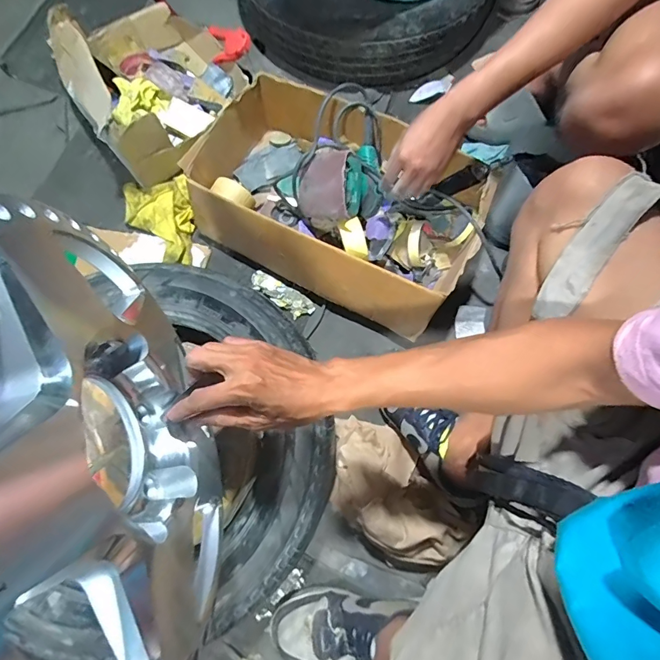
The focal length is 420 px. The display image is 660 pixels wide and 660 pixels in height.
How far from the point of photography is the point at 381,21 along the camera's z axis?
2.534ft

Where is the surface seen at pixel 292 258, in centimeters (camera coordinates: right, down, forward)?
(-6.5, -12.4, 71.8)

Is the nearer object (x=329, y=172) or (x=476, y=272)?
(x=329, y=172)

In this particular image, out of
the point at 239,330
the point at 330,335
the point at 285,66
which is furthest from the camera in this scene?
the point at 285,66

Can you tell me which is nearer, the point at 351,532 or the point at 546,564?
the point at 546,564

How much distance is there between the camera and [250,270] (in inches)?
31.21

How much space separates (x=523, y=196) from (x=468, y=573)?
554 mm

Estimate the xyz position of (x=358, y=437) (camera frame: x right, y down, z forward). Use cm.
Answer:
(4.6, 17.4, 67.6)

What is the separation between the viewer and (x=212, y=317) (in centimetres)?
63.5

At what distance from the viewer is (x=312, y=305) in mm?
777

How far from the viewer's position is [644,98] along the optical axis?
0.442 m

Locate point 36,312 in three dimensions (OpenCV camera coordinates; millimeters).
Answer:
(-181, -11, 257)

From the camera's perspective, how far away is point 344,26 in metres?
0.779

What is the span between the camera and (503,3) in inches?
36.71

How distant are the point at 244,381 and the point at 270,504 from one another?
25.4 cm

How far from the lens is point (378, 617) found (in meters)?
0.554

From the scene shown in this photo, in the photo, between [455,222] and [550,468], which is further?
[455,222]

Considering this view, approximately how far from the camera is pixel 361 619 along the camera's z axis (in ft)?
1.844

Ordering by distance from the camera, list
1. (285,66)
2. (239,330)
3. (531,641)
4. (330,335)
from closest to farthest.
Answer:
(531,641) < (239,330) < (330,335) < (285,66)

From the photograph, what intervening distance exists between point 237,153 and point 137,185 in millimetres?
212

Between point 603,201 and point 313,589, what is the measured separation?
25.20 inches

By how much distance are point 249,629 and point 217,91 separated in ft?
3.320

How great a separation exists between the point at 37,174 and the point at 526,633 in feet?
3.551
